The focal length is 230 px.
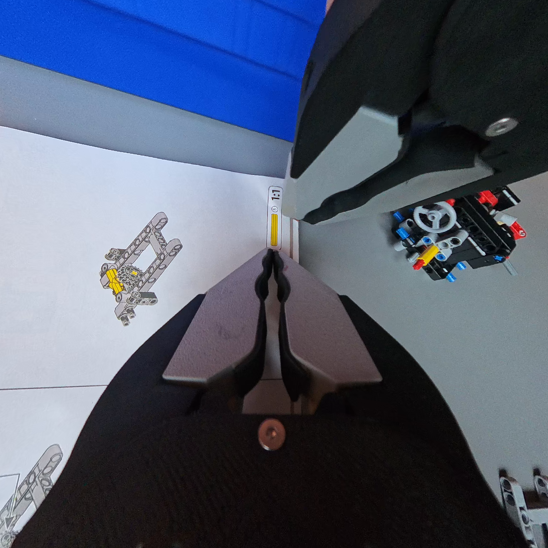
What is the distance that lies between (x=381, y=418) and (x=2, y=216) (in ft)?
0.63

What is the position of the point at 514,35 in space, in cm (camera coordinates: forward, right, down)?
(3.9, 4.1, -4.0)

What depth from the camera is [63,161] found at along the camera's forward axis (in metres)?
0.14

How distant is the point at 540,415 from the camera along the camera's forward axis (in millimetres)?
182

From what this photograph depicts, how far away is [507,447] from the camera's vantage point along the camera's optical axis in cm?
16.7

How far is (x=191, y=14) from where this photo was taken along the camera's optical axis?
0.357ft

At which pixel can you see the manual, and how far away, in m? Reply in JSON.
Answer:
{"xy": [74, 207], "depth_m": 0.131}

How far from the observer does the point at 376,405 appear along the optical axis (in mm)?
59

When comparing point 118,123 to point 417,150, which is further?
point 118,123

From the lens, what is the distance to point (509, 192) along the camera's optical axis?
0.18 metres

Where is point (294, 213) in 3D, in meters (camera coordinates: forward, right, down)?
(0.133, 0.012, -0.035)

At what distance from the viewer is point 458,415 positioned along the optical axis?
16.4 centimetres

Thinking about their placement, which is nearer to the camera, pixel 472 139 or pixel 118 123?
pixel 472 139

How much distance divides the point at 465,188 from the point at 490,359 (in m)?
0.17

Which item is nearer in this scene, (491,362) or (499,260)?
(499,260)

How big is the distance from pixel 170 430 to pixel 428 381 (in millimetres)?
67

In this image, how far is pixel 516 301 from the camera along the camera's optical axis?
20.5 cm

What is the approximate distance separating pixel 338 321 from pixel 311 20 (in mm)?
135
